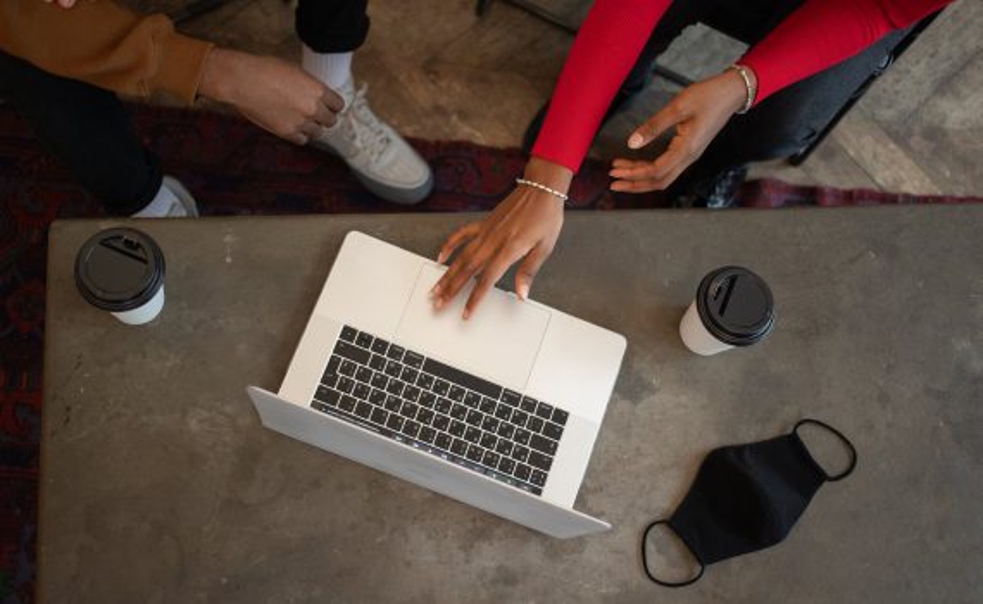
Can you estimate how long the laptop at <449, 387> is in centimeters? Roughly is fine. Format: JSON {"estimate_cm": 34}
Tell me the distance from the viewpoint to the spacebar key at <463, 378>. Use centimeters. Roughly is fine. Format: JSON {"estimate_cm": 105}
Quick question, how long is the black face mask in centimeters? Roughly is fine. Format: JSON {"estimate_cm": 26}
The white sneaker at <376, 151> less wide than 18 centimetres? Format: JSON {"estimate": true}
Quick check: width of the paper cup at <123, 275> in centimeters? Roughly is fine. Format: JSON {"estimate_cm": 9}
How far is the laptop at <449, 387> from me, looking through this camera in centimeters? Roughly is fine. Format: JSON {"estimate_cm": 104}
